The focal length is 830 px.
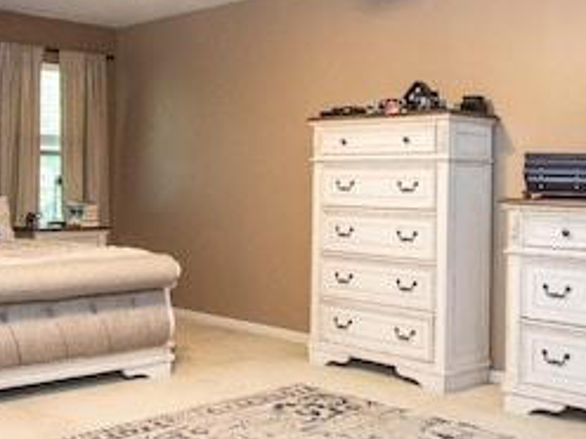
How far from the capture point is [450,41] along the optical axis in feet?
16.8

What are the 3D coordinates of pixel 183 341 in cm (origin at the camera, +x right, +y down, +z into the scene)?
(-80, 88, 591)

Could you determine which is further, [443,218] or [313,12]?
[313,12]

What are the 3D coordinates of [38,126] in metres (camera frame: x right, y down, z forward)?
(-2.11, -0.77, 6.80)

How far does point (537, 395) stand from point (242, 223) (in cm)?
290

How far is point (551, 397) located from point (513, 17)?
2.13m

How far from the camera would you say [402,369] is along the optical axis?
4744 millimetres

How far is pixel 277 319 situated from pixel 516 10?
2712 mm

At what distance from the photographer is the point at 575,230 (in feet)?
13.4

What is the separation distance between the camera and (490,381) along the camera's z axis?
4.84 meters

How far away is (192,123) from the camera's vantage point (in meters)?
6.79

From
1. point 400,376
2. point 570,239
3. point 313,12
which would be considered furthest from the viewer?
point 313,12

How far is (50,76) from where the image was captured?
699cm

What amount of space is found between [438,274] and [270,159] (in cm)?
203

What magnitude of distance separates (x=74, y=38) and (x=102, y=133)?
849 millimetres

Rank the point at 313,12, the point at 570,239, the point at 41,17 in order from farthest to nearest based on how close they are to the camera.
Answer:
the point at 41,17
the point at 313,12
the point at 570,239

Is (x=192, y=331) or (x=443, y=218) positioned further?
(x=192, y=331)

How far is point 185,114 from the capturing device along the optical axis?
6.85m

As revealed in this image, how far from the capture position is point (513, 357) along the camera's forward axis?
14.0ft

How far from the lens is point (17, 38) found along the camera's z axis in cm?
679

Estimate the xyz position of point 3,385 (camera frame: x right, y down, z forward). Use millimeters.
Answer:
(-1473, 847, 4120)

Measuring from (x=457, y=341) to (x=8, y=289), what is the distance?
2.42m
